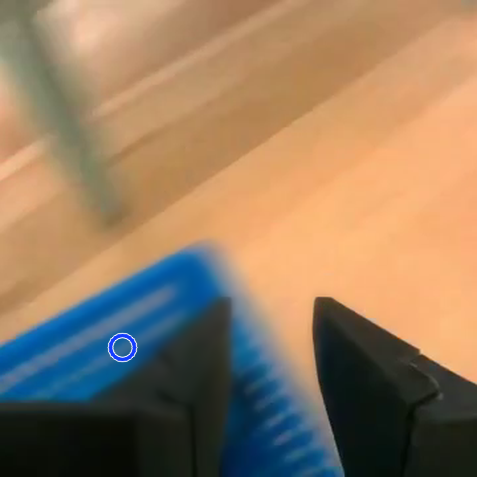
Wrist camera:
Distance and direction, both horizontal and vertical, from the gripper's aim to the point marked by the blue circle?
Left: 2.3 in, then down: 2.2 in.
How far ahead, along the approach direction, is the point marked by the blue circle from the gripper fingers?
2.7 in.
